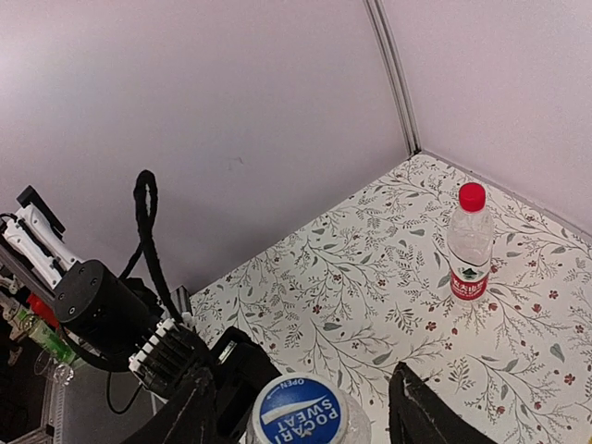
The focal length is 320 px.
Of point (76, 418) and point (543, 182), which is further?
point (76, 418)

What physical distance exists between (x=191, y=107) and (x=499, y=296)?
0.66 meters

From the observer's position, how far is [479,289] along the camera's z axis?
0.40 meters

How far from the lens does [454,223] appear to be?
1.164ft

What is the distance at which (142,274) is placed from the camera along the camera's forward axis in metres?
0.71

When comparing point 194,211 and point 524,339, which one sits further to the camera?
point 194,211

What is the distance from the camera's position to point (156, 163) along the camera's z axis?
23.91 inches

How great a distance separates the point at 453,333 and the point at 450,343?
17 millimetres

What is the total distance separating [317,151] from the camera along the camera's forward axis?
74.7cm

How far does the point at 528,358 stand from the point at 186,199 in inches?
27.80

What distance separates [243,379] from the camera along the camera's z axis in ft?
0.62

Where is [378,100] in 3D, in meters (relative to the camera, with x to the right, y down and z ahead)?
(0.207, -0.305, 0.746)

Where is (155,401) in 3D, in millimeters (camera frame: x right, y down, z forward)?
(-281, 359, 512)

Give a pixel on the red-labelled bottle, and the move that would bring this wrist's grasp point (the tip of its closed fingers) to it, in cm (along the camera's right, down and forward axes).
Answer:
[469,242], offset (20.9, -2.5, 25.3)

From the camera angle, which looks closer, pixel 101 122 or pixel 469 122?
pixel 101 122

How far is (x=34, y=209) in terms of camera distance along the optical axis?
1.022 ft

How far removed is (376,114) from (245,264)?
19.62 inches

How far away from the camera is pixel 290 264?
0.67 meters
